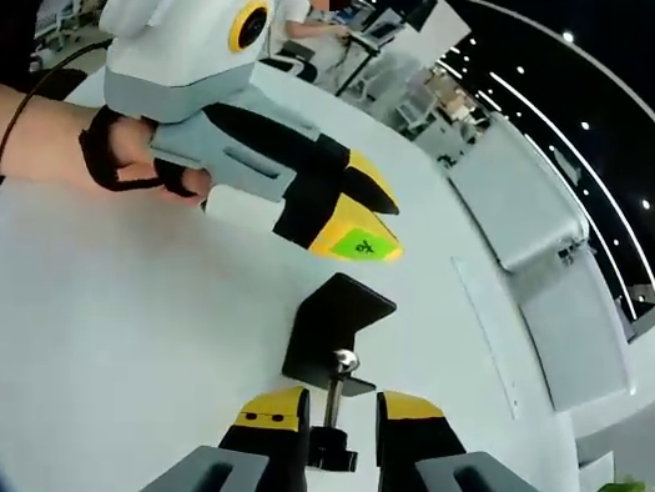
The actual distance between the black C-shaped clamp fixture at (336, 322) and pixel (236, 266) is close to eight centimetres.
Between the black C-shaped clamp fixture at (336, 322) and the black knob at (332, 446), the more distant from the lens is the black C-shaped clamp fixture.
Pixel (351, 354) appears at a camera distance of fourteen centimetres.
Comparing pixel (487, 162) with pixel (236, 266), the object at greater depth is pixel (487, 162).
